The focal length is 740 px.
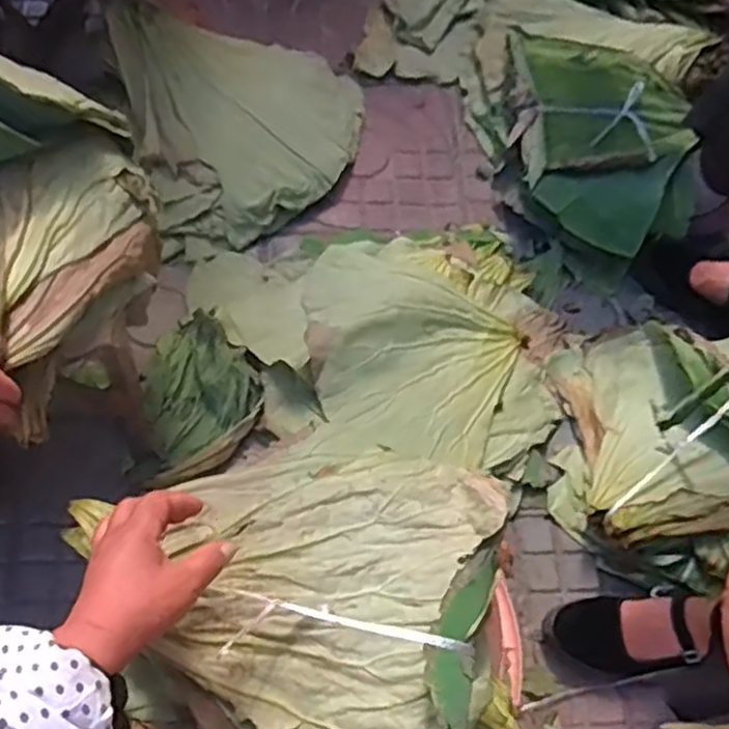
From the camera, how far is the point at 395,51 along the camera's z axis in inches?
56.32

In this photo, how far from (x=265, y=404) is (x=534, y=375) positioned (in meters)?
0.379

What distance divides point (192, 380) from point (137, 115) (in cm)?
43.6

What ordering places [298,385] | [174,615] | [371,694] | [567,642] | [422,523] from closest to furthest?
1. [174,615]
2. [371,694]
3. [422,523]
4. [567,642]
5. [298,385]

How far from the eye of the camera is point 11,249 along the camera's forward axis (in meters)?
0.653

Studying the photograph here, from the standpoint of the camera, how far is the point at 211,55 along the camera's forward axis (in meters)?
1.231

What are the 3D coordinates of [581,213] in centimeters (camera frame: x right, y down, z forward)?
(30.1, -20.0, 114.9)

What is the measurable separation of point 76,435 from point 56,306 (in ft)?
1.042

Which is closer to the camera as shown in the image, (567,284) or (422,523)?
(422,523)

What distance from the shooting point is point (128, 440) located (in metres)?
0.930

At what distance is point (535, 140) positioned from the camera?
1.182m

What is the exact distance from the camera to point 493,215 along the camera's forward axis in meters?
1.239

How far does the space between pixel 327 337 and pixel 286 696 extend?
490mm

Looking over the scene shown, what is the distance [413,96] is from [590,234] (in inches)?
16.31

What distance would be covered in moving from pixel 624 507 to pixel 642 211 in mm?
450

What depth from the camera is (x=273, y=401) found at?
3.163 feet

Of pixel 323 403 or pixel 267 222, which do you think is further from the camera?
pixel 267 222

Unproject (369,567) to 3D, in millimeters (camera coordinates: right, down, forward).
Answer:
(5, 184, 644)

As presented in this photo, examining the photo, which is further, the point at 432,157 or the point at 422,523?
the point at 432,157

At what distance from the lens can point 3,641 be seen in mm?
400

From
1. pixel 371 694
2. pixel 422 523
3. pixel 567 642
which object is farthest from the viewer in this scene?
pixel 567 642

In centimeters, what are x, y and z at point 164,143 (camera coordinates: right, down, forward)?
(-29.8, -31.3, 114.6)

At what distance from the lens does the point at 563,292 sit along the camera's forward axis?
3.789ft
